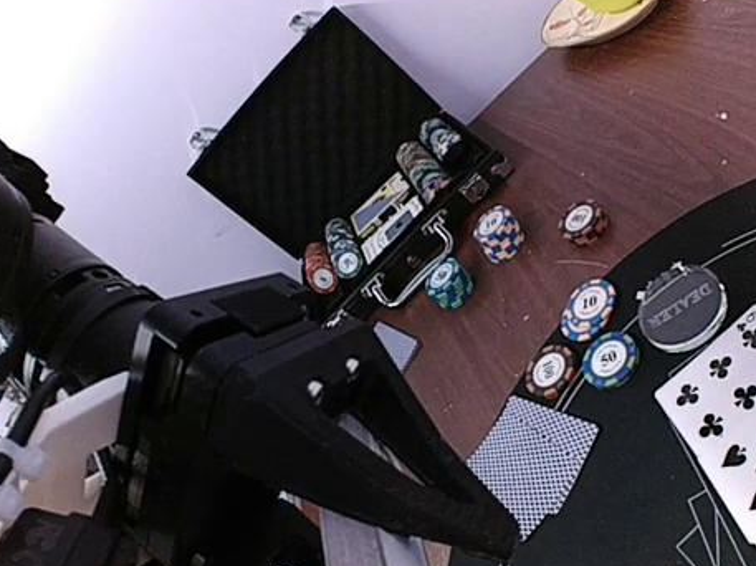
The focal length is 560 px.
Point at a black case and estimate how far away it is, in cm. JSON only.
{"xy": [310, 143], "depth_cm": 72.4}
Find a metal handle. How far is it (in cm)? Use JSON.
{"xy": [435, 229], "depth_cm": 57.9}
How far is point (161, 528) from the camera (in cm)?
12.9
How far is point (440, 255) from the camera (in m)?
0.58
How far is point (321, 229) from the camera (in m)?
0.78
